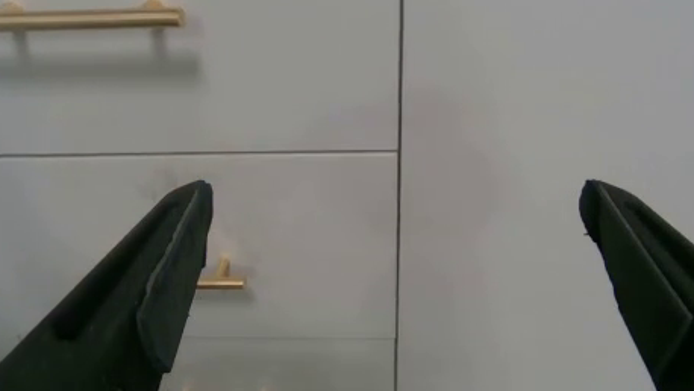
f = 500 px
<question>What is the direct line distance between the drawer fronts at (138, 100) and the point at (99, 131)?
[A] 22 millimeters
[B] 45 millimeters</question>
<answer>B</answer>
<question>closer to camera: the point at (325, 31) or the point at (99, 131)?
[A] the point at (99, 131)
[B] the point at (325, 31)</question>
<answer>B</answer>
<question>Find the distance between the point at (431, 20) and the point at (325, 31).
[A] 123 millimeters
[B] 37 millimeters
[C] 68 millimeters
[D] 223 millimeters</question>
<answer>C</answer>
